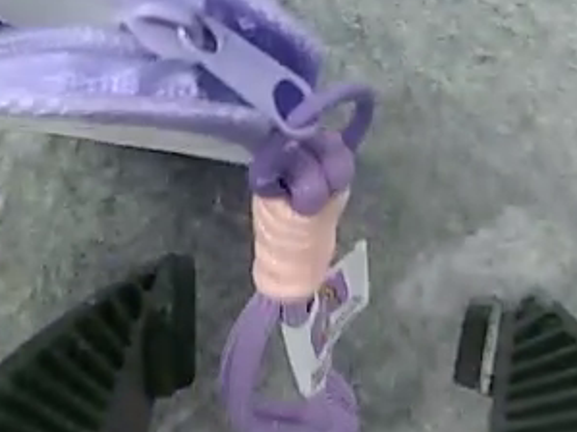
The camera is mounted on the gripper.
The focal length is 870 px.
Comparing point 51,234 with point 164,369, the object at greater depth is point 51,234.
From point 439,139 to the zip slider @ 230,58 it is 220mm.
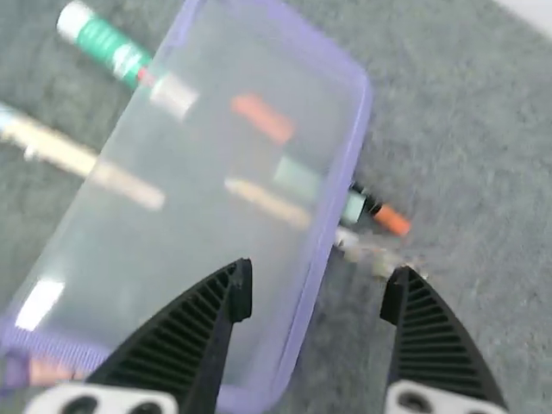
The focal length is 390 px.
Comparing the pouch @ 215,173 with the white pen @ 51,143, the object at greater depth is the pouch.
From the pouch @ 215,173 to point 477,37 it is 272mm.
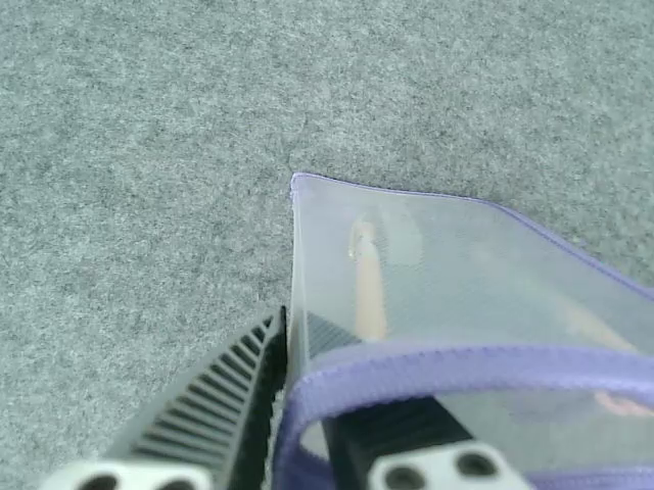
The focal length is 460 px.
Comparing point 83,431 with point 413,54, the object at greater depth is point 413,54.
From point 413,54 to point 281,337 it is 255mm.
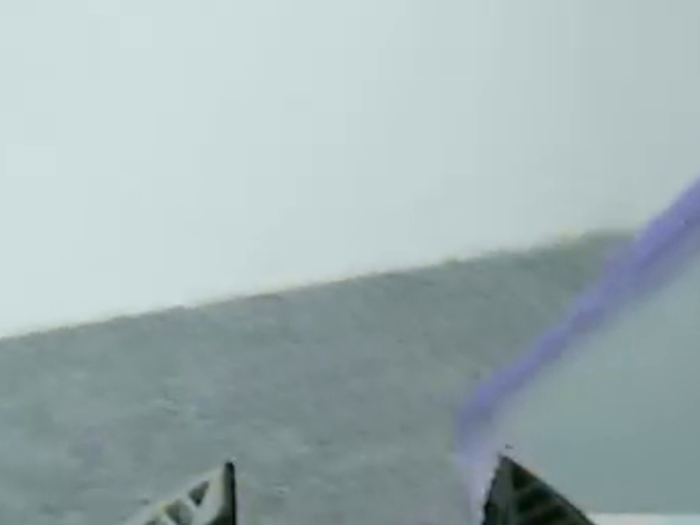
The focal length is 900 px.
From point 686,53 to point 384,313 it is 247mm.
